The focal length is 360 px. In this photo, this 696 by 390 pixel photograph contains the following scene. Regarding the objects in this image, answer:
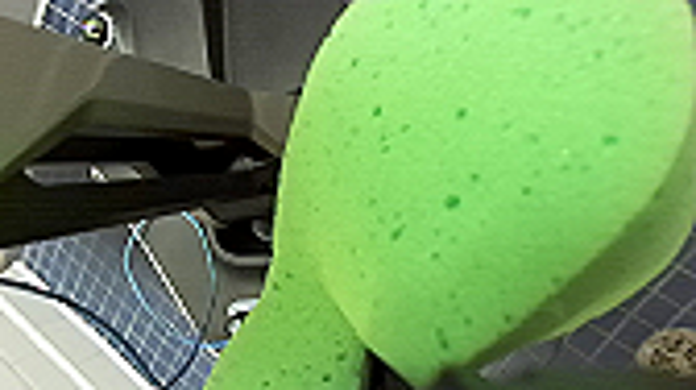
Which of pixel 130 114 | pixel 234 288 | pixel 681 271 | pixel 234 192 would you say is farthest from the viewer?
pixel 681 271

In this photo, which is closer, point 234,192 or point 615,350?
point 234,192

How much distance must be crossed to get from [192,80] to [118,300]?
967 mm

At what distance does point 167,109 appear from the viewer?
18.2 cm

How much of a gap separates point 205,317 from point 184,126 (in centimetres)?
34.3

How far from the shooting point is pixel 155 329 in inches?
36.52

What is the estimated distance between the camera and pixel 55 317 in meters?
0.987

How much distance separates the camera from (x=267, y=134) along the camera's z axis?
0.251 meters

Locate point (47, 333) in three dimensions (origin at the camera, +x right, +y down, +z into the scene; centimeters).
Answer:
(-79.7, 37.2, 98.4)

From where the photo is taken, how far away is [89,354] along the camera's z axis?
966 millimetres

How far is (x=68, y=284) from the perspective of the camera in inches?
39.52

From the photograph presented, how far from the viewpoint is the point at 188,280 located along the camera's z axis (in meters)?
0.478

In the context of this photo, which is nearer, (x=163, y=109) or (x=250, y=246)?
(x=163, y=109)

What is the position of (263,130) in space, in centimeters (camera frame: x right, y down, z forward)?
(-5.2, -4.7, 25.0)

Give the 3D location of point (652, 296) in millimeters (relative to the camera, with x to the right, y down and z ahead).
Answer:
(526, 164, 600)

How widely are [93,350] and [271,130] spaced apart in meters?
1.041

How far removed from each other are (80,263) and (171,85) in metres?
1.028

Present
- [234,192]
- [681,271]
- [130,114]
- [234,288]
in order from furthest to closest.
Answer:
[681,271]
[234,288]
[234,192]
[130,114]

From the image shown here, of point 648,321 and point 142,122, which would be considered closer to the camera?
point 142,122

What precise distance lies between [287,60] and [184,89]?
288 millimetres

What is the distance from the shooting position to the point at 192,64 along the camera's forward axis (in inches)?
18.50

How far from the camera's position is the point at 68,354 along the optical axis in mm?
978

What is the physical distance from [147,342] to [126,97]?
0.975 meters
